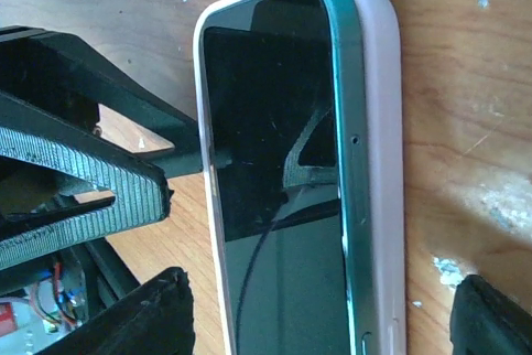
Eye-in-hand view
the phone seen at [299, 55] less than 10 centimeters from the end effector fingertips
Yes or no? yes
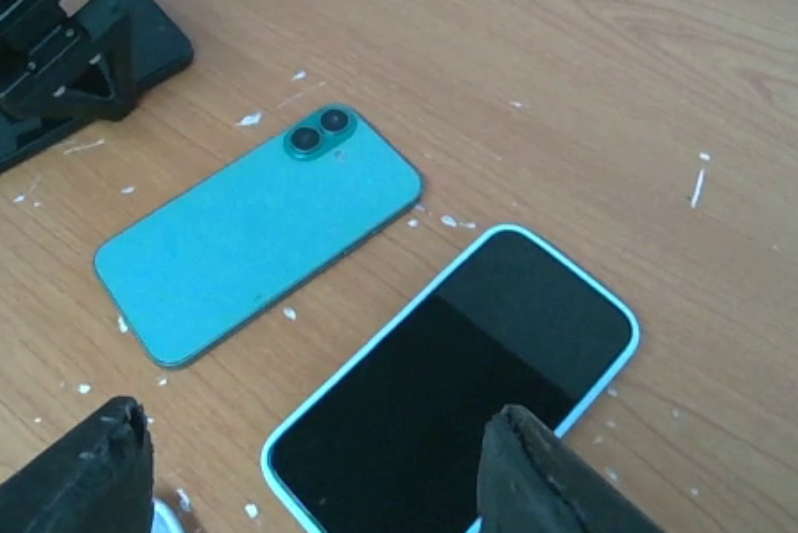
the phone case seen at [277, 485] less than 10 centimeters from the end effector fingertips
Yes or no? no
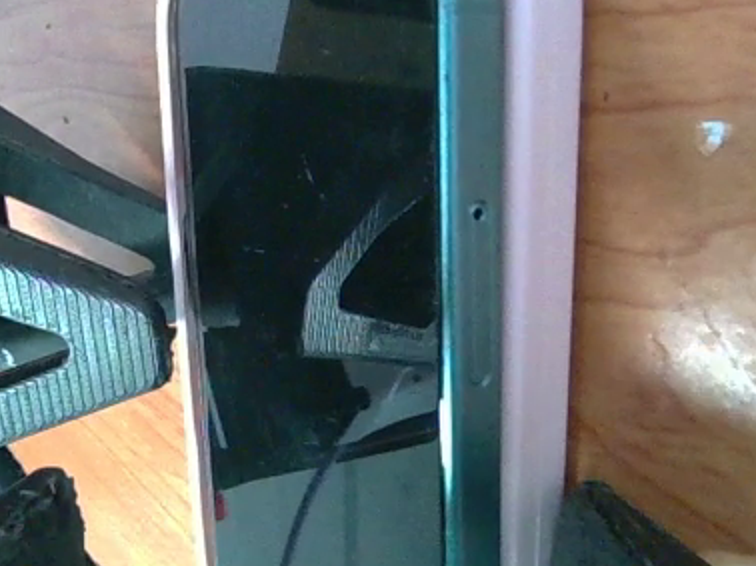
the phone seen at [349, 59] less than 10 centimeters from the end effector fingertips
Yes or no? yes
